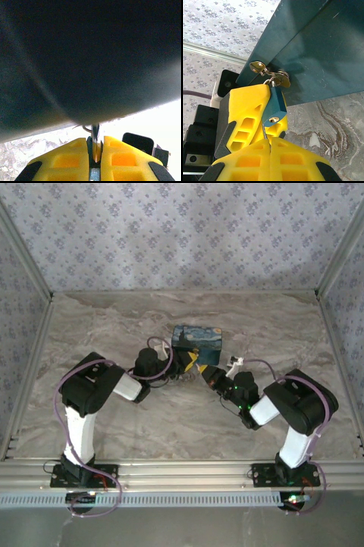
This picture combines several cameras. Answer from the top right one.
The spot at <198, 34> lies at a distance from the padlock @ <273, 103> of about 69 cm.
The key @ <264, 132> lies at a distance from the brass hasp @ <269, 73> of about 5 cm.
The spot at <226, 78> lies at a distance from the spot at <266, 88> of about 9 cm.
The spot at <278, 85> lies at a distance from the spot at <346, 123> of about 8 cm.
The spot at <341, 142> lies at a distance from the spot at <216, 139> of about 12 cm.
